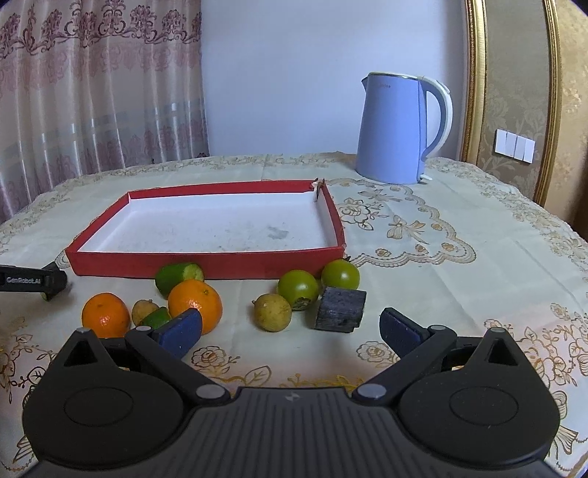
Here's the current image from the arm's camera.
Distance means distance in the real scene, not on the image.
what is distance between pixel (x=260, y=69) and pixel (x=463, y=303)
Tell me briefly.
From pixel (x=260, y=69) to pixel (x=463, y=303) it is 123 centimetres.

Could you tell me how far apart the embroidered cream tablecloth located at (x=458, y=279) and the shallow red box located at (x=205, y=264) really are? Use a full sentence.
The segment joining the embroidered cream tablecloth located at (x=458, y=279) and the shallow red box located at (x=205, y=264) has a length of 26 centimetres.

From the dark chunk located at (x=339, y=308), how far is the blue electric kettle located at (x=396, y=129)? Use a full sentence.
The direct distance between the dark chunk located at (x=339, y=308) and the blue electric kettle located at (x=396, y=129) works out to 42 centimetres.

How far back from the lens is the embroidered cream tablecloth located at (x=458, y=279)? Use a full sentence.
The z-distance from the camera to the embroidered cream tablecloth located at (x=458, y=279) is 25 centimetres.

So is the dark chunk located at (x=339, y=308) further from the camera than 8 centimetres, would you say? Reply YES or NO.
YES

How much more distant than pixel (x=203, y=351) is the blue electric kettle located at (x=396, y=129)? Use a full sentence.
Seen from the camera, the blue electric kettle located at (x=396, y=129) lies further off than pixel (x=203, y=351) by about 29 centimetres.

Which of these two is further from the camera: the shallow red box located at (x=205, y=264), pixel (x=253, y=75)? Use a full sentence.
Of the pair the shallow red box located at (x=205, y=264) and pixel (x=253, y=75), the one farther out is pixel (x=253, y=75).

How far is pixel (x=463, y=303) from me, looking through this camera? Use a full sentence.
Seen from the camera, pixel (x=463, y=303) lies at a depth of 22 centimetres.

